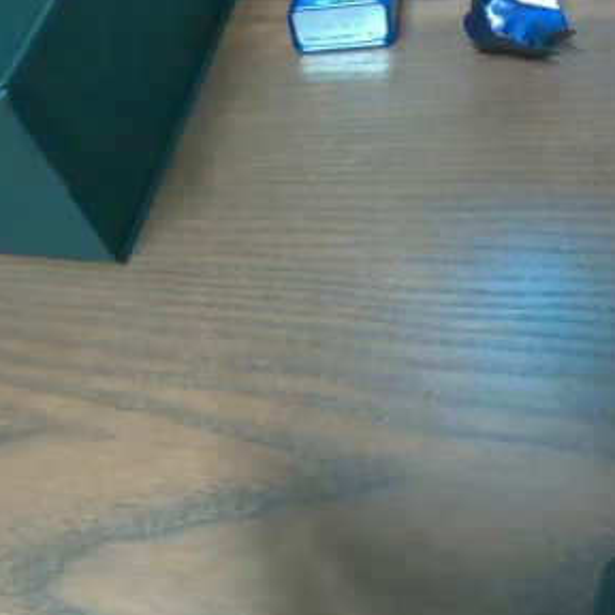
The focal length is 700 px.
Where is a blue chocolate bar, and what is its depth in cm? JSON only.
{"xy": [349, 24], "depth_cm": 26.4}
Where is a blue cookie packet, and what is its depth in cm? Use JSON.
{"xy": [515, 20], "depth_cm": 23.4}
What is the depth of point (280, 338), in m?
0.218
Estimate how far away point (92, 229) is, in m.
0.224
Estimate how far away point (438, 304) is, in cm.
21.1
